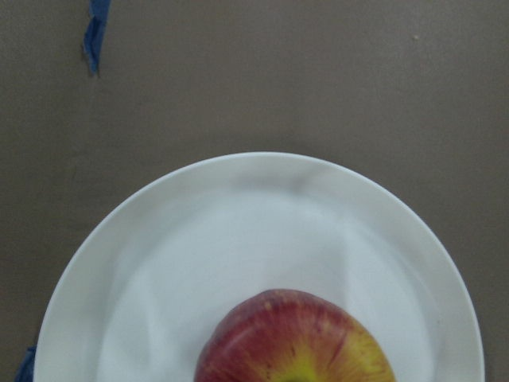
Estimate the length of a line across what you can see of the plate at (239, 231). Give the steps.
Real size ~ 16.7 cm
Edge pixels: (67, 267), (455, 267)
Size in the image = 455 - 67 = 388 px
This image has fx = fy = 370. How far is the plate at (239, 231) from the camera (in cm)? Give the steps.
Depth = focal length * real size / size in the image = 370 * 16.7 / 388 = 15.9 cm
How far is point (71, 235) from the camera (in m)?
0.17
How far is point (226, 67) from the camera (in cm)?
18.6
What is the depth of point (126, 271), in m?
0.17
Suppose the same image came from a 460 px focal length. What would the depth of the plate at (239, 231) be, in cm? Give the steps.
Depth = focal length * real size / size in the image = 460 * 16.7 / 388 = 19.8 cm
